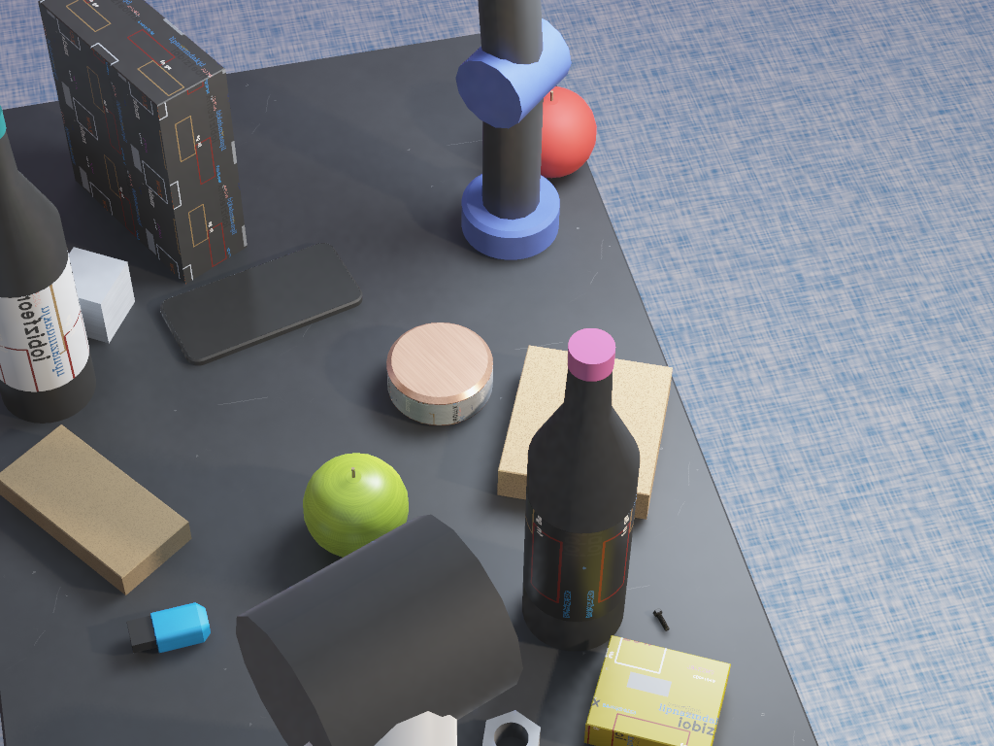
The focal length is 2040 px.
(1) Checking: how far is the spot at (638,466) from the box at pixel (655,697), in m? Digits only.
Solution: 0.18
(2) What's the distance from my viewpoint to the bottle at pixel (579,506), in m? Digits only.
Solution: 1.35
(3) Which object has the greater depth, the spot at (602,491) or the spot at (662,393)?
Solution: spot at (662,393)
(4) How far is the spot at (494,167) from me, looking through this camera, in m? Digits only.
Solution: 1.68
